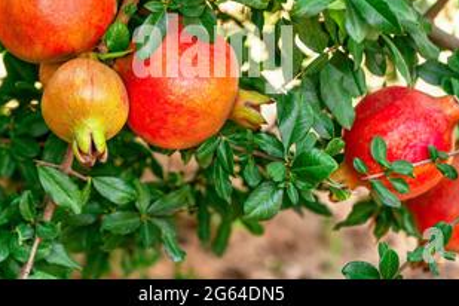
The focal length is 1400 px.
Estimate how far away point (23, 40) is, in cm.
86.0
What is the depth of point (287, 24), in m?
0.951
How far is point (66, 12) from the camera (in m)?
0.853
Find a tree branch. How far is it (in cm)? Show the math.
Location: (45, 219)
Endpoints: (23, 278), (72, 147)
Size in the image = sqrt((72 - 23)**2 + (278 - 147)**2) = 140 px
Physical size ~ 9.4 cm
Distance = focal length * physical size / size in the image = 1400 * 9.4 / 140 = 94.0 cm
